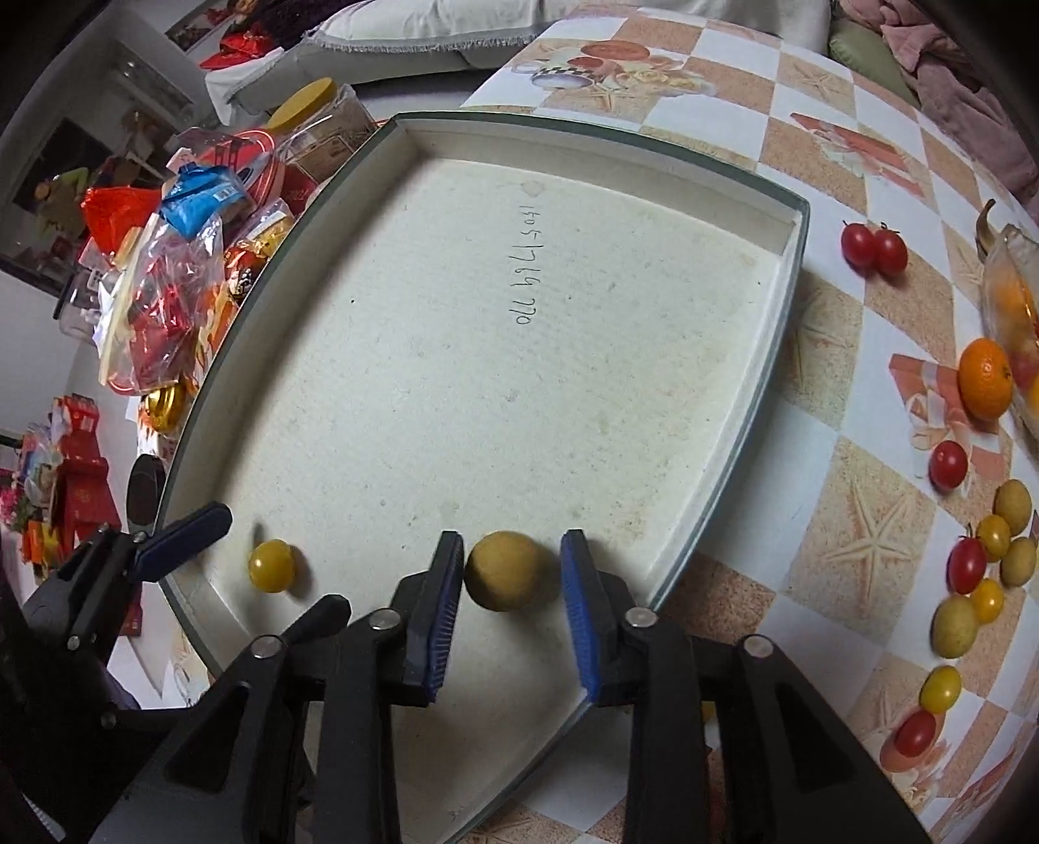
> Based on the image, is the tan round fruit seen at (506, 569) less than 3.8 centimetres across?
Yes.
> On the screen, to get to the tray seen at (388, 397), which vertical direction does the tan round fruit seen at (506, 569) need to take?
Up.
